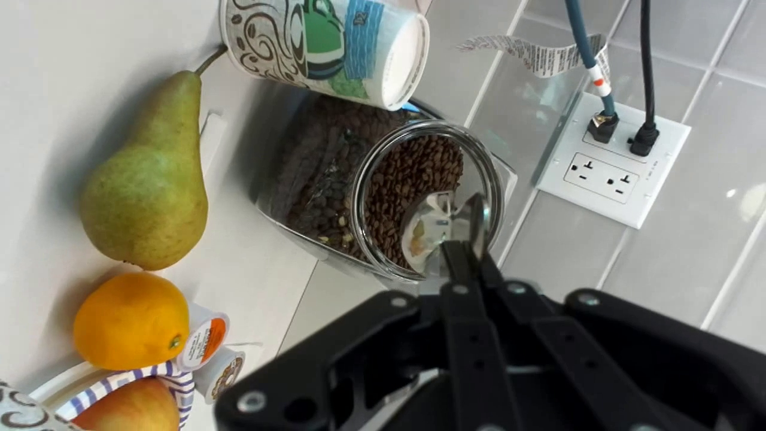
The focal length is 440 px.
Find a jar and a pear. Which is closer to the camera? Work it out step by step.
Jar: at (344, 136), depth ≈ 32.4 cm
Pear: at (145, 196), depth ≈ 22.6 cm
Depths: 22.6 < 32.4
Answer: pear
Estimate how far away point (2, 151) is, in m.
0.201
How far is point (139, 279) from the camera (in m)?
0.278
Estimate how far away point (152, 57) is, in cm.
24.5
